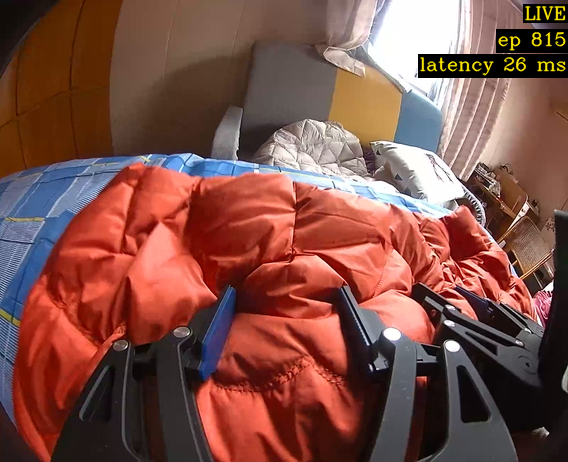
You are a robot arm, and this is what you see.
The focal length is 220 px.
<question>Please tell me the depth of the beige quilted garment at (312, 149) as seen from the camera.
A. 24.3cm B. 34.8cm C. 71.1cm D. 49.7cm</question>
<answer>C.</answer>
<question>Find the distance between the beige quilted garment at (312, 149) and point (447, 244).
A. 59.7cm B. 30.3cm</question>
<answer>A.</answer>
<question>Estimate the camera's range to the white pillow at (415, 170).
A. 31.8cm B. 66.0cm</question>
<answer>B.</answer>
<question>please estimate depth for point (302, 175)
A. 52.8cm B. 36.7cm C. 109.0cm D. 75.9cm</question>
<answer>B.</answer>
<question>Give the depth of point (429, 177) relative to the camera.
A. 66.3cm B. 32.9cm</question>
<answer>A.</answer>
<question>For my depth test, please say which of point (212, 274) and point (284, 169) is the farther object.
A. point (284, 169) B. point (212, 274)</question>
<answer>A.</answer>
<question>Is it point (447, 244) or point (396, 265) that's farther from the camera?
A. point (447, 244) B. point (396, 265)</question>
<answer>A.</answer>
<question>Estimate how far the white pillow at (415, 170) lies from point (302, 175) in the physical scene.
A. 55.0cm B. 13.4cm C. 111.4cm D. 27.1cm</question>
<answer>A.</answer>
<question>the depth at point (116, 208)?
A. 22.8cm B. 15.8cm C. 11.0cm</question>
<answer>C.</answer>
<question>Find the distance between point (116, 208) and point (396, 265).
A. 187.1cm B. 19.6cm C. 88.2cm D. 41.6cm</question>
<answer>B.</answer>
